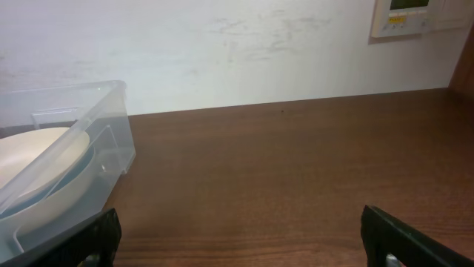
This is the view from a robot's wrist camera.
- the container near column 84, row 185 distance to camera (centimeters): 30
- the container near column 84, row 185 left or right of hand: left
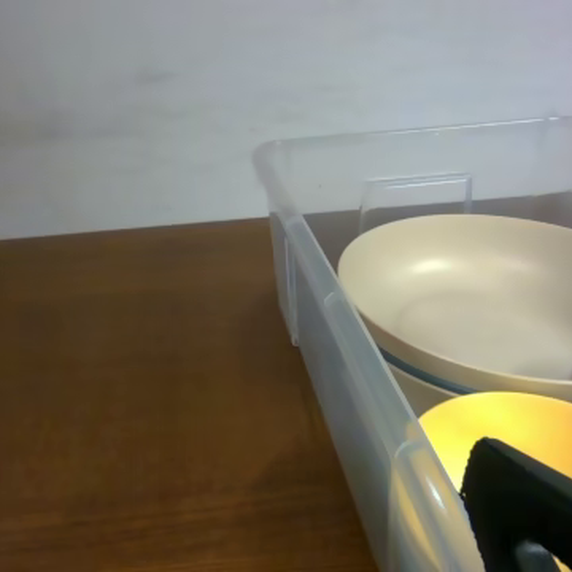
- the white bowl near column 514, row 304 distance to camera (centimeters): 38
- the white bowl near column 514, row 304 left or right of hand: right
